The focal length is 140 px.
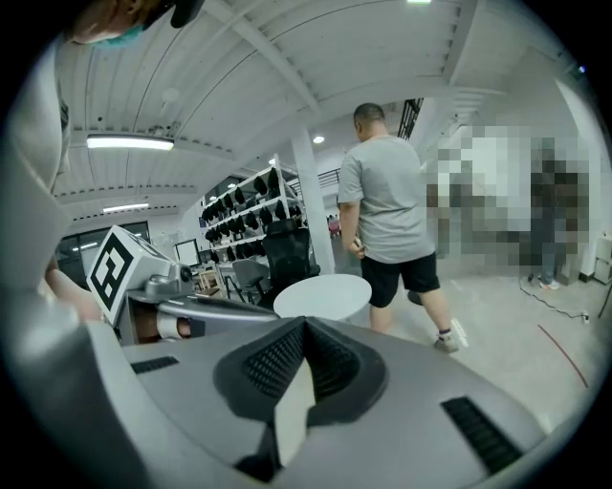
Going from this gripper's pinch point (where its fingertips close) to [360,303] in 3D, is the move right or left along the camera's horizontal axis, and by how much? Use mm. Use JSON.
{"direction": "right", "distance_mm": 221}

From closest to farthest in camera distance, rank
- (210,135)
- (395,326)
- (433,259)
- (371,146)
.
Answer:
(371,146) → (433,259) → (395,326) → (210,135)

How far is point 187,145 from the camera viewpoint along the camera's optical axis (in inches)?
65.42

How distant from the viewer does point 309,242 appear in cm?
149.0

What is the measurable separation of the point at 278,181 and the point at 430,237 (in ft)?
5.286

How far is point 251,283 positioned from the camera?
1.178 m

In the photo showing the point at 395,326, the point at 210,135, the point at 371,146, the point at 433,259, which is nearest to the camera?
the point at 371,146

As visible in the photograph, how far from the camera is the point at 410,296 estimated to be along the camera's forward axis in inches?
55.70

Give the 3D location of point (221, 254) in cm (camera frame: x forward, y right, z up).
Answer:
(251.3, -166.6, -18.0)

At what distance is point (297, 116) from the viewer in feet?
6.008

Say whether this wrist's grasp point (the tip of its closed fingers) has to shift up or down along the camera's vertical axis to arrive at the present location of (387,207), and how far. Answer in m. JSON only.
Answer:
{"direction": "up", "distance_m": 0.243}

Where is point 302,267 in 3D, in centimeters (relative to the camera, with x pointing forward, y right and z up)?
(145.2, -5.9, -23.3)

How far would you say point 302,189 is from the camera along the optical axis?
2.060 meters

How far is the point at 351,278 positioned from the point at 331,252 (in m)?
1.388

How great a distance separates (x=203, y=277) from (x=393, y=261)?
2824 mm

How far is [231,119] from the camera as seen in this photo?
5.325ft

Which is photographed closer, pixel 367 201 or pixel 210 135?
pixel 367 201

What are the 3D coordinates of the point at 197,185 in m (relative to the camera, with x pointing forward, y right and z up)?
(3.294, -3.115, 1.671)

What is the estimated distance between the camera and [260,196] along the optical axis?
2.056 m

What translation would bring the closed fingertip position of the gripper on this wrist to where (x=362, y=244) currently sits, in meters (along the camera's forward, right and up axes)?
(0.696, 0.321, 0.054)

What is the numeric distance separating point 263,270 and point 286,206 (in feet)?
2.561

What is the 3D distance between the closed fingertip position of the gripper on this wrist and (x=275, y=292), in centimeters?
131.4

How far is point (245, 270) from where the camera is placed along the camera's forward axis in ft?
4.779

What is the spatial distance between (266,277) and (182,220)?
5.156 metres

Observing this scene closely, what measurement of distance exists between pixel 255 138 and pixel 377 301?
304.8cm

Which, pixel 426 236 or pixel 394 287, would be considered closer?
pixel 426 236

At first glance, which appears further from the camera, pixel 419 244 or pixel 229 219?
pixel 229 219
